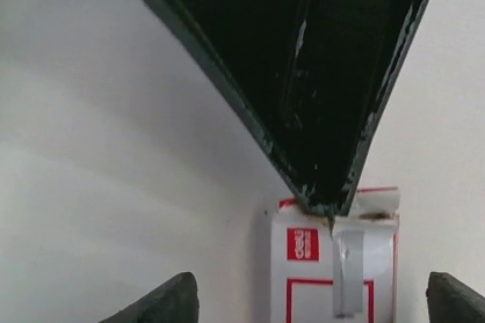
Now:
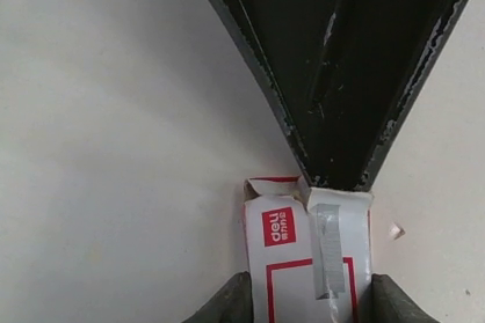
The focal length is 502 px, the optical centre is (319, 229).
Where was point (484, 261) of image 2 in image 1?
[447, 251]
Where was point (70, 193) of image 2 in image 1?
[71, 198]
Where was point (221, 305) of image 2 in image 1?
on the gripper
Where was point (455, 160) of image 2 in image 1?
[418, 165]
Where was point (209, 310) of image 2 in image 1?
on the gripper
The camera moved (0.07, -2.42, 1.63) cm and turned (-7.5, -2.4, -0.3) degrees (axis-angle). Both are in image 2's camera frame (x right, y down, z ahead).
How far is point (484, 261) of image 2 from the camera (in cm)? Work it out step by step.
Same point in image 1: (447, 251)
Lens distortion: small
Without the rotation = (447, 251) rotated by (7.5, 2.4, 0.3) degrees = (470, 186)
Parallax in y = 186 − 261 = -75 px
Pixels from centre = 186 − 229 = -43 px
Depth = (focal length × move down − pixels from centre × move ahead) ÷ parallax = (502 × (-2.42) − (-43) × 1.63) ÷ (-75) = (-1214.84 − (-70.09)) ÷ (-75) = -1144.75 ÷ (-75) = 15.3 cm
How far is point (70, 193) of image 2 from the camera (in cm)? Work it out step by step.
Same point in image 1: (71, 198)
Lens distortion: small
Without the rotation = (71, 198) rotated by (7.5, 2.4, 0.3) degrees = (93, 131)
Parallax in y = 131 − 193 = -62 px
Pixels from centre = 131 − 229 = -98 px
Depth = (focal length × move down − pixels from centre × move ahead) ÷ parallax = (502 × (-2.42) − (-98) × 1.63) ÷ (-62) = (-1214.84 − (-159.74)) ÷ (-62) = -1055.1 ÷ (-62) = 17.0 cm
